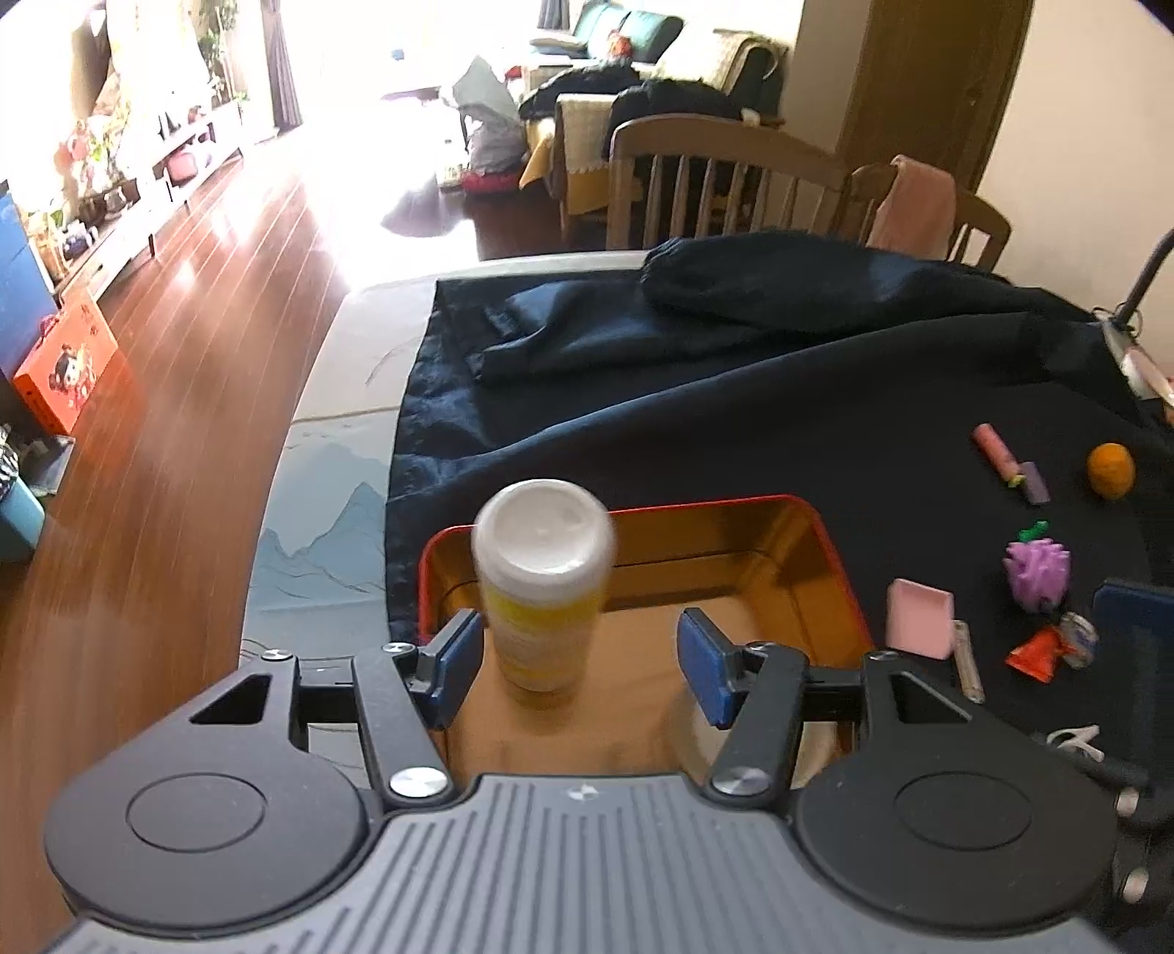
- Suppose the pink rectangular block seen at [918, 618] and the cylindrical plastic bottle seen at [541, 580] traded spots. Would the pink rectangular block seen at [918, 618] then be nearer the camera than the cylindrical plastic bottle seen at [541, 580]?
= yes
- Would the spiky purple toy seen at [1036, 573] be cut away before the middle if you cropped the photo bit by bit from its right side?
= yes
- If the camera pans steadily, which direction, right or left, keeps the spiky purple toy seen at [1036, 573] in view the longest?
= right
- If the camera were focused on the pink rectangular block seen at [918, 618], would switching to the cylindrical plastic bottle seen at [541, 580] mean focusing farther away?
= no
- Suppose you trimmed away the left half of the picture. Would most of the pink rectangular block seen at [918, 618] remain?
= yes
